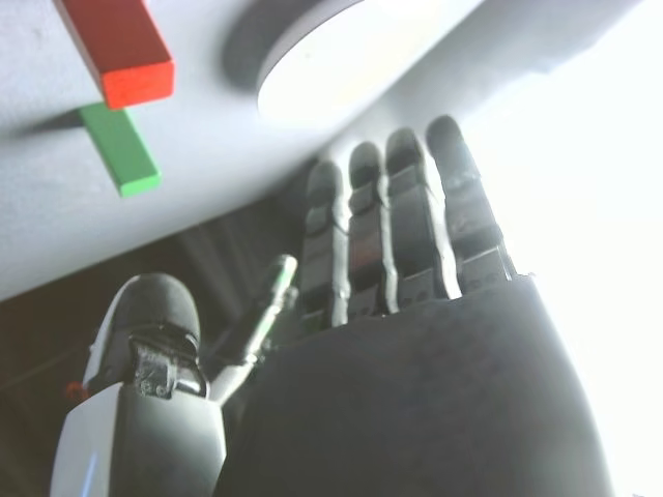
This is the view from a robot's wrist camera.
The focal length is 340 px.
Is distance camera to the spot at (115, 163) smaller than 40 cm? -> Yes.
